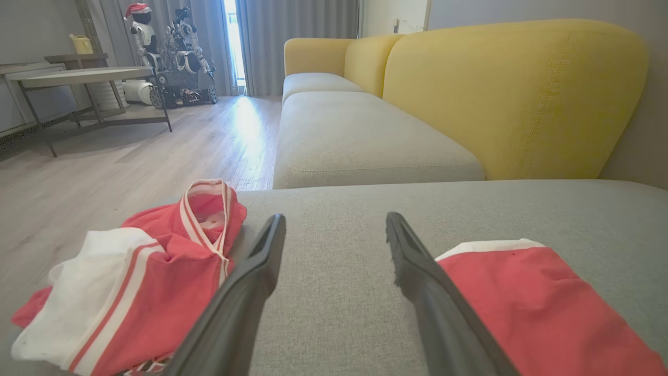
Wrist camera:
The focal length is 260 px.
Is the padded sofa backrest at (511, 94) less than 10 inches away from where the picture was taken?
no

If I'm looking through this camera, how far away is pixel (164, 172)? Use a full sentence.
The depth of pixel (164, 172) is 52.7 inches.

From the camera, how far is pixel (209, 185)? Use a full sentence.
The camera sees pixel (209, 185) at a depth of 11.4 inches.

